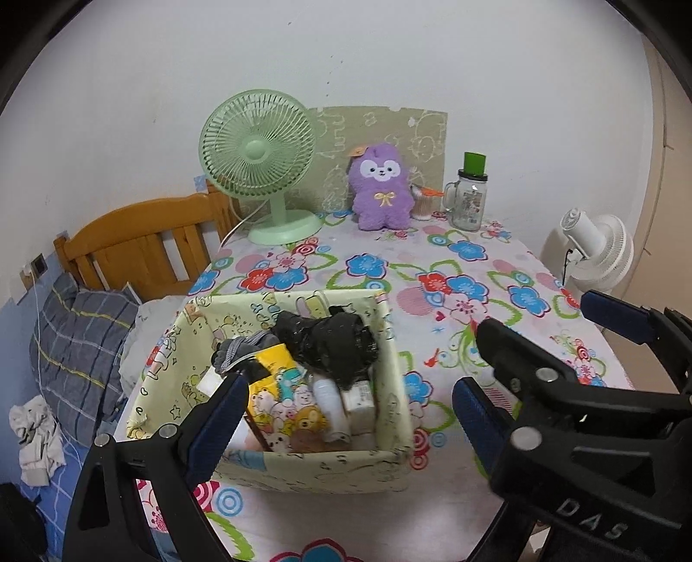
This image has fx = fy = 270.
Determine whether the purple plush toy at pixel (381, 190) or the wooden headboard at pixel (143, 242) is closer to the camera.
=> The purple plush toy, by the look of it.
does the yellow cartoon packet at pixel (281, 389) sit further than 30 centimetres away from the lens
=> no
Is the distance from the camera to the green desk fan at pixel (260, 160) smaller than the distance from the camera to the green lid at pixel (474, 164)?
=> yes
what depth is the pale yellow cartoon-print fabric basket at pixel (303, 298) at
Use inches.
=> The pale yellow cartoon-print fabric basket at pixel (303, 298) sits about 9 inches away.
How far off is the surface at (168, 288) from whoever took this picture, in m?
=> Roughly 0.78 metres from the viewpoint.
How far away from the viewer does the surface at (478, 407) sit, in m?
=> 0.08 metres.
